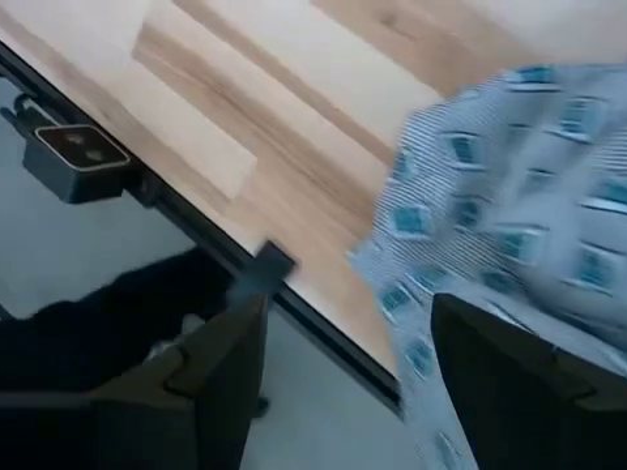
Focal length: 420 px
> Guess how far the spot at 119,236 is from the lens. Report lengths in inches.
59.6 in.
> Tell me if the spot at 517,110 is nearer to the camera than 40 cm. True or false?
True.
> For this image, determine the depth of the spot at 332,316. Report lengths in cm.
26.1 cm.
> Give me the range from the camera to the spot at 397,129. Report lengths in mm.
224 mm.
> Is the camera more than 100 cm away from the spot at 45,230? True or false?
True.
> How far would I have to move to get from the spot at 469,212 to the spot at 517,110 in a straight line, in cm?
4.3 cm.
